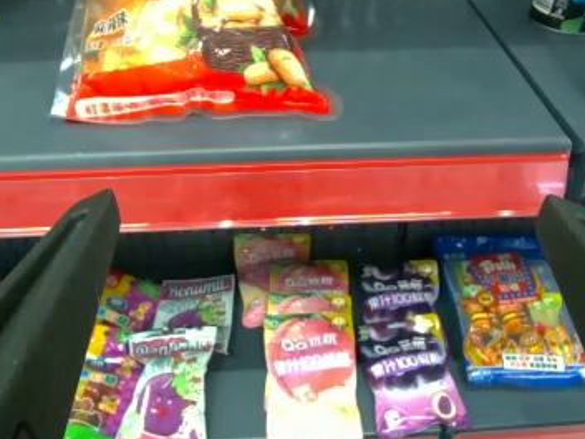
Compute the norm of the vector from the spot at <153, 303> to the spot at <131, 45>. (Unit: inches) Just the number.
18.1
Compute the norm of the vector from the spot at <565, 183> to the spot at <111, 333>. (Unit: inches) Just the number.
22.3
Compute the norm of the vector from the spot at <158, 264> to the spot at <564, 115>. (Unit: inches) Just the number.
23.5
Estimate depth: the spot at <565, 183>. (Unit: inches) Just the number.
14.1
Which is closer to the camera if you compare the spot at <131, 45> and the spot at <153, 303>?
spot at <131, 45>
camera to the spot at <111, 333> distance pls
(Unit: inches) Just the number.
27.7
quick q: the spot at <348, 184> farther from cam than the spot at <158, 264>? (Y/N)
N.
So how far away from us is the spot at <564, 115> in this picture, in inches? Just the number.
14.8
